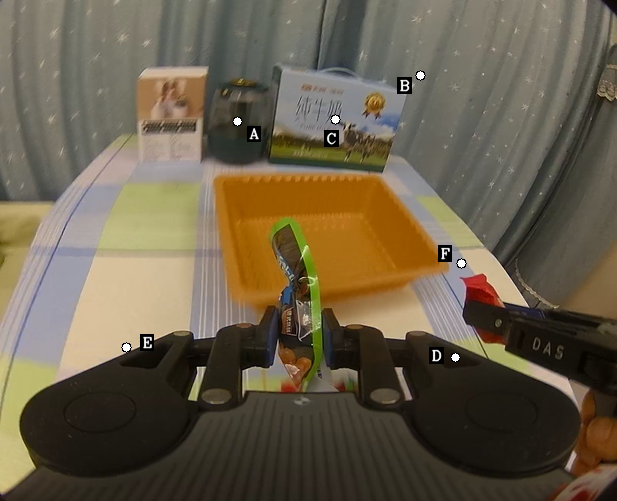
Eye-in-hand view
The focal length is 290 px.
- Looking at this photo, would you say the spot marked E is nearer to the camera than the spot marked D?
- no
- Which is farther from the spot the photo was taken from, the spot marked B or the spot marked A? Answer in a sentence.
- My answer is the spot marked B.
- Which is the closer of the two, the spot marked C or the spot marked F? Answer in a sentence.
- The spot marked F is closest.
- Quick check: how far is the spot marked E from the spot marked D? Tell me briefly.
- Approximately 11.5 inches.
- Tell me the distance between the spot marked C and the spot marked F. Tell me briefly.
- ~14.5 inches
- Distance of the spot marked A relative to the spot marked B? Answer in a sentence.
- That's roughly 21.7 inches.
